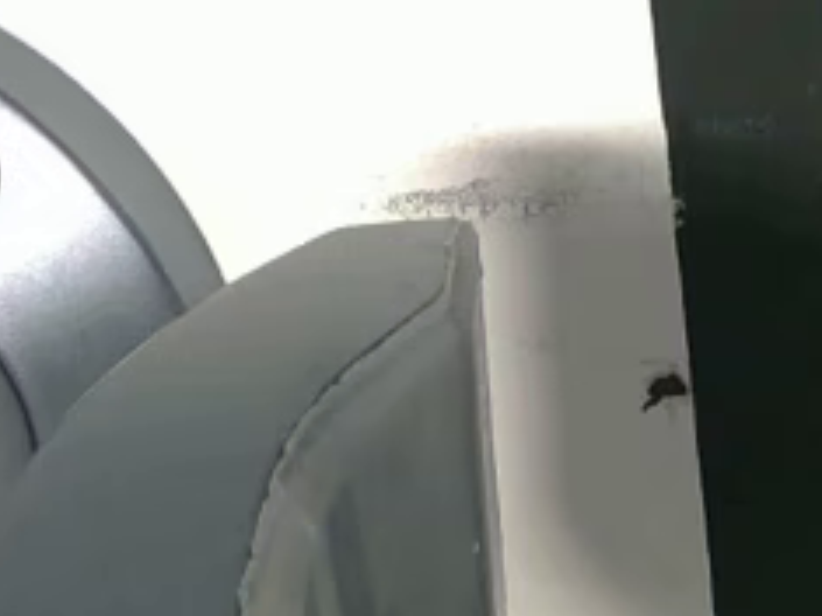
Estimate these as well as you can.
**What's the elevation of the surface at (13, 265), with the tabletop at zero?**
Roughly 1.6 centimeters.

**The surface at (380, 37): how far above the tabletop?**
Roughly 0.0 centimeters.

